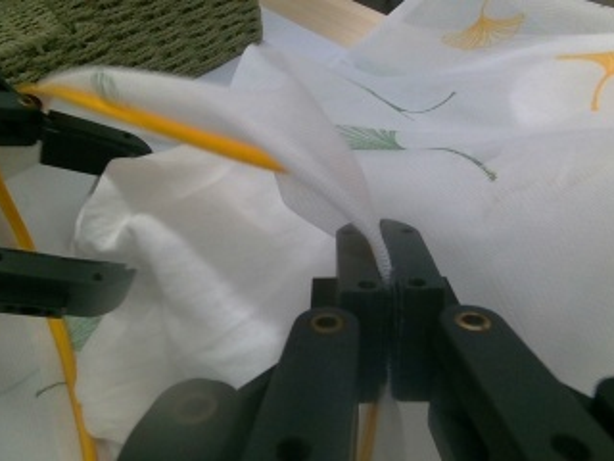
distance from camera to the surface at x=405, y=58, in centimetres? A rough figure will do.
approximately 33 cm
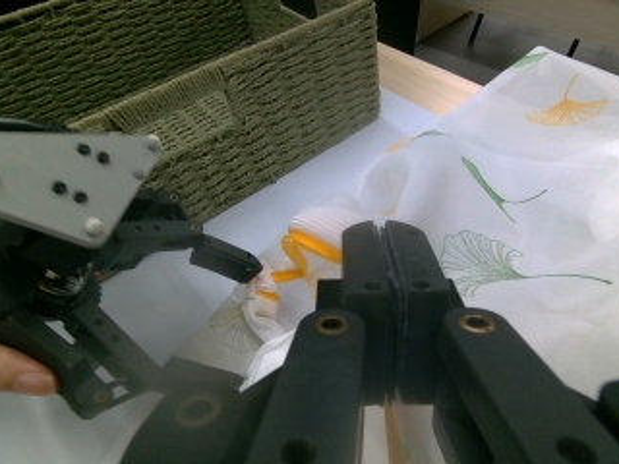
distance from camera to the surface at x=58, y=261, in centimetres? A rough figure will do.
approximately 18 cm
